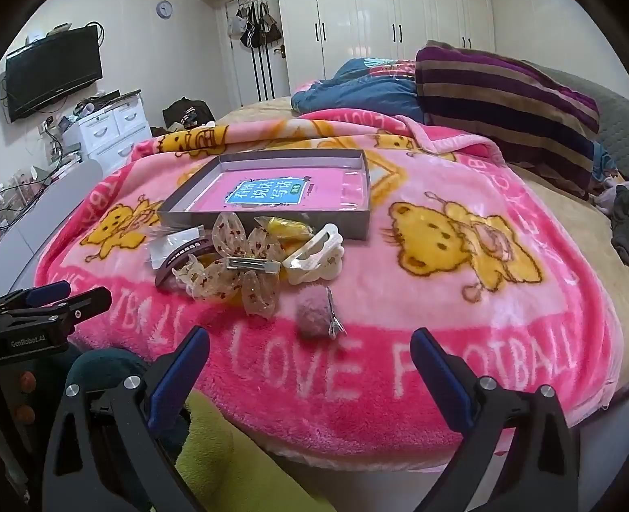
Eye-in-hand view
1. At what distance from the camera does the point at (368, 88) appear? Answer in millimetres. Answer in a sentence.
From the viewpoint of this photo, the point at (368, 88) is 607 mm away.
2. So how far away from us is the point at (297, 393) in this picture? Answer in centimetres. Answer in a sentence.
In camera coordinates, the point at (297, 393) has a depth of 18.2 cm.
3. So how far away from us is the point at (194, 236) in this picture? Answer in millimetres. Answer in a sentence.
In this image, the depth of the point at (194, 236) is roughly 289 mm.
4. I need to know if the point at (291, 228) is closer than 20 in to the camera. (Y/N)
Y
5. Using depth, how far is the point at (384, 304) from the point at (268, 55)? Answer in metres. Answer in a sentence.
The Euclidean distance from the point at (384, 304) to the point at (268, 55) measures 3.462 m.
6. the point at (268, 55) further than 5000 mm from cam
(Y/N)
N
